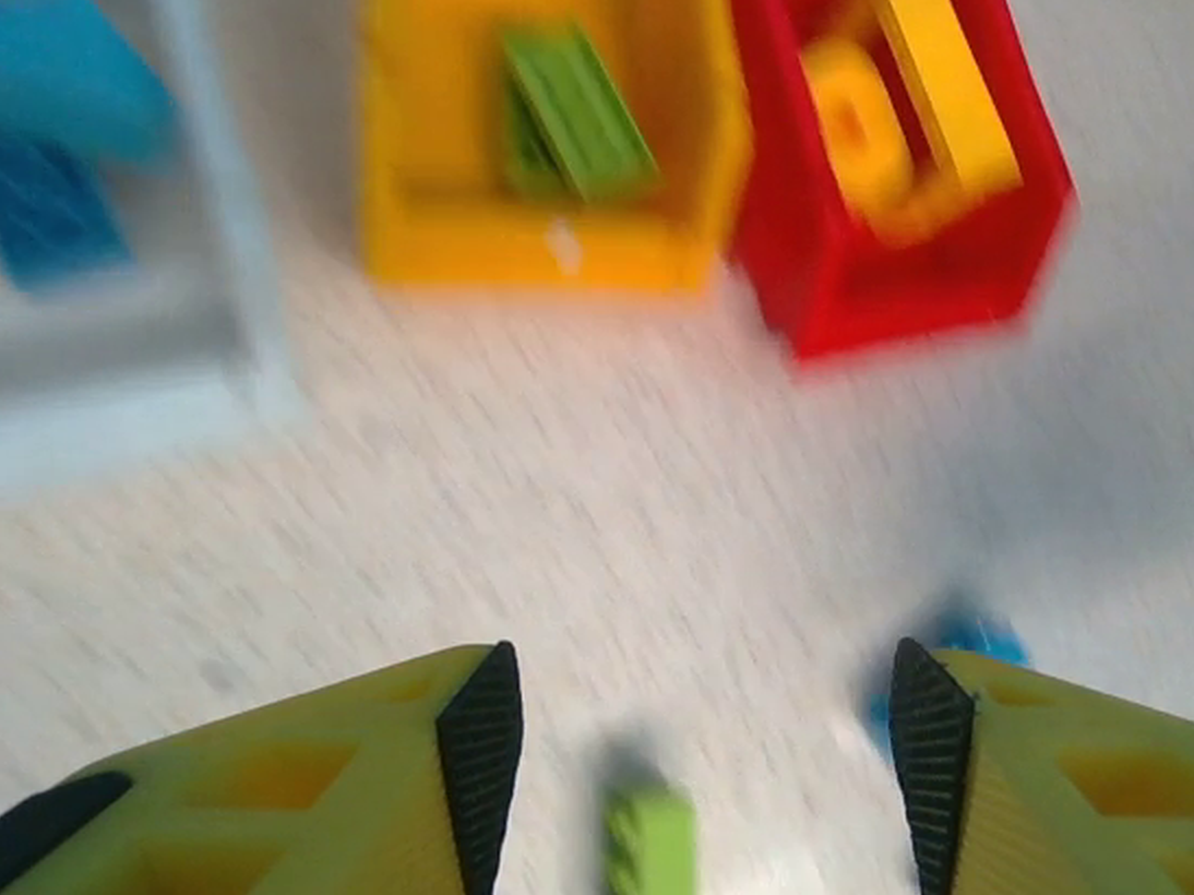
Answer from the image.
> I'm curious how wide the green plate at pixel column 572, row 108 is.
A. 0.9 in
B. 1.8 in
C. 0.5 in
B. 1.8 in
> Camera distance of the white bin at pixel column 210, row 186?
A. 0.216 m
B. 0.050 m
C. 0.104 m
A. 0.216 m
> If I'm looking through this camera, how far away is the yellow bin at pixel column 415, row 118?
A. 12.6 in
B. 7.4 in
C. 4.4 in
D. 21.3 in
A. 12.6 in
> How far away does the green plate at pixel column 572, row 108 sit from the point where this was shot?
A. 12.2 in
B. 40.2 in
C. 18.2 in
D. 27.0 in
A. 12.2 in
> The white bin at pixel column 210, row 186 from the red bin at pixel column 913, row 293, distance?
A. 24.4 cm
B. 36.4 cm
A. 24.4 cm
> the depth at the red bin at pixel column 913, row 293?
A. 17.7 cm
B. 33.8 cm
B. 33.8 cm
